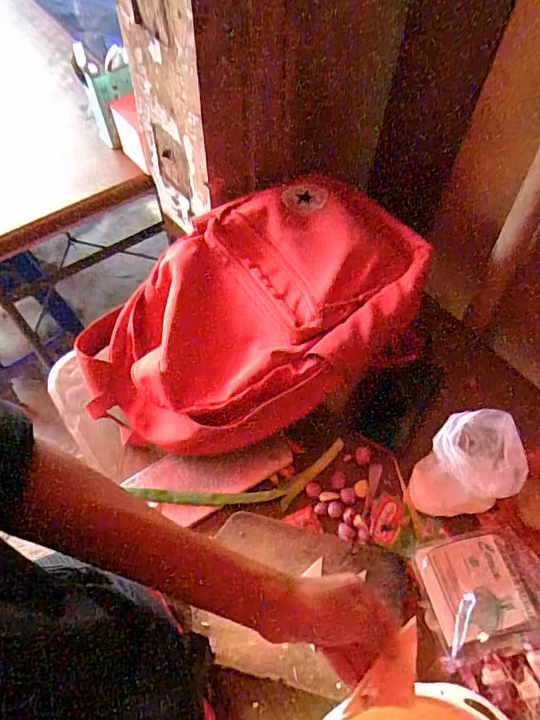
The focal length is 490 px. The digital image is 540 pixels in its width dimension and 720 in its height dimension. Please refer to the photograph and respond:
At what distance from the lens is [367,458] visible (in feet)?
2.26

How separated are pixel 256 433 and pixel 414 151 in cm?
57.2

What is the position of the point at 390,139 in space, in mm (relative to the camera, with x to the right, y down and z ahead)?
(205, -375, 840)

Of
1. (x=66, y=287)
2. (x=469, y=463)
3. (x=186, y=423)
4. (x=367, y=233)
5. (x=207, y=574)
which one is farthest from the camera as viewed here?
(x=66, y=287)

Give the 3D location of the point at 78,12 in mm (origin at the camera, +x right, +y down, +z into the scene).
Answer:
(-658, -1198, 1702)

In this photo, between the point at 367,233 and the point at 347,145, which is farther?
the point at 347,145

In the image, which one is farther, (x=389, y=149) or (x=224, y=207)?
(x=389, y=149)

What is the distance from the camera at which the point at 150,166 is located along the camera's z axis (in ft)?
3.00

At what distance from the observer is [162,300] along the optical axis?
0.71 m

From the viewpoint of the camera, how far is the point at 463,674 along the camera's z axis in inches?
21.40

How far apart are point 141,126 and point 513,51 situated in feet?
1.89

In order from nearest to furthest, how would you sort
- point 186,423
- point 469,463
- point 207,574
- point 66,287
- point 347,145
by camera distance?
point 207,574
point 469,463
point 186,423
point 347,145
point 66,287

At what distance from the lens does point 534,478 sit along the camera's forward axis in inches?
25.14

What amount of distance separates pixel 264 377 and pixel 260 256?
0.639ft

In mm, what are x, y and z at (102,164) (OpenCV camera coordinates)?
(-362, -422, 1069)

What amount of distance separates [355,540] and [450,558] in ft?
0.37

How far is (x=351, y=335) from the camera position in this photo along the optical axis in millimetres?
625

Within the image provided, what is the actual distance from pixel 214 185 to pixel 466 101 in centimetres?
40.8

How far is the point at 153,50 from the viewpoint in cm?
68.4

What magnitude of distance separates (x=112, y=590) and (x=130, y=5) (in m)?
0.72

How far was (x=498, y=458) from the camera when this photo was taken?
579 mm

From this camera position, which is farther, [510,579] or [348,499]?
[348,499]

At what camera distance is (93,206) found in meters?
0.99
